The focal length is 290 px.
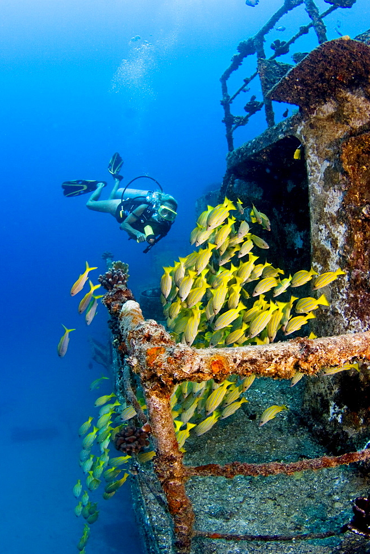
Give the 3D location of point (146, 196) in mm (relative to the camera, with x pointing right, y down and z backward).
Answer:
(-1160, -2411, -8776)

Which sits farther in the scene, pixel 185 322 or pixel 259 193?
pixel 259 193

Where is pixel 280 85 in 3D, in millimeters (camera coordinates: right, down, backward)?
(1140, -2291, -3509)

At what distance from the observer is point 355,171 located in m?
3.06

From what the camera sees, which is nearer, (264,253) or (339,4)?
(264,253)

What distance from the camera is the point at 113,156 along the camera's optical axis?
13898 millimetres

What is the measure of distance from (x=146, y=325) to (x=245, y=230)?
9.33ft

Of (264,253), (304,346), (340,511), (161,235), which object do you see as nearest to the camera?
(304,346)

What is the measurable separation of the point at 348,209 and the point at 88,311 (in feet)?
11.8

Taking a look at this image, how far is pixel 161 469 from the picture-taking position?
5.10 feet

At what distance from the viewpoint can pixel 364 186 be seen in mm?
3019

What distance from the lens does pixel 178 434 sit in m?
3.03

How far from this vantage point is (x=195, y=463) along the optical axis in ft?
10.6

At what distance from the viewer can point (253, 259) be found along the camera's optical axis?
3.64m

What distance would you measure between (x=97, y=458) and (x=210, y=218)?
4907 mm

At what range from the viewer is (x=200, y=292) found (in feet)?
11.2

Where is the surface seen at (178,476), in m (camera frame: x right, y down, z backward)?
(-0.03, 1.07, -1.57)

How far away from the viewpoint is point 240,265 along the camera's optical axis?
12.3ft

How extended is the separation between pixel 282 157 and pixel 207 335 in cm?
320

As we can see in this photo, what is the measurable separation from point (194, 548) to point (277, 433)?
150cm

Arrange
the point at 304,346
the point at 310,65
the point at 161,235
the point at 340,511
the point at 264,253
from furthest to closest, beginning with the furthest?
the point at 161,235 > the point at 264,253 > the point at 310,65 > the point at 340,511 > the point at 304,346

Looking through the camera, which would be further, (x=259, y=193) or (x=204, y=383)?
(x=259, y=193)

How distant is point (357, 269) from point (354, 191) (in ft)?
2.70
